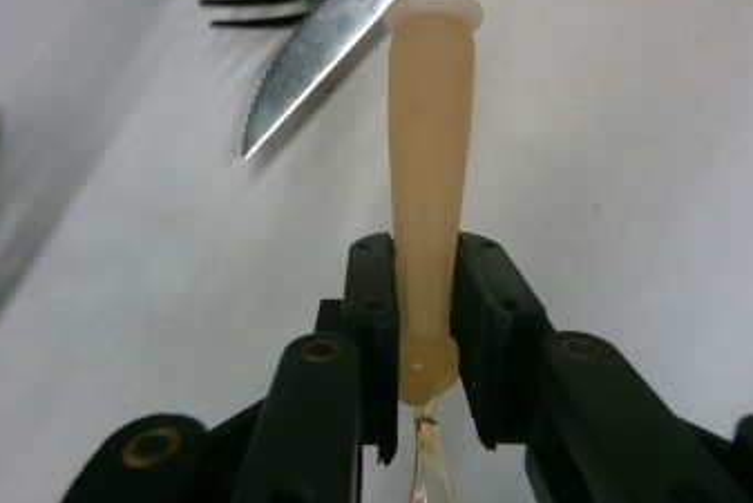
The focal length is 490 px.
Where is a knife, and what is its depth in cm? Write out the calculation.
Pixel: (345, 16)
Edges: (294, 31), (332, 66)
Size in pixels = √((332 - 294)² + (66 - 31)²) = 52 px
Physical size ≈ 1.3 cm
Depth = focal length × physical size / size in pixels = 490 × 1.3 / 52 = 12.2 cm
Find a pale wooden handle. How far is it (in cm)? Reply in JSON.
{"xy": [432, 21], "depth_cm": 7.9}
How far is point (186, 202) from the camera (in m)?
0.128
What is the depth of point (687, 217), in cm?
14.3
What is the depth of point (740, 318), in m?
0.145
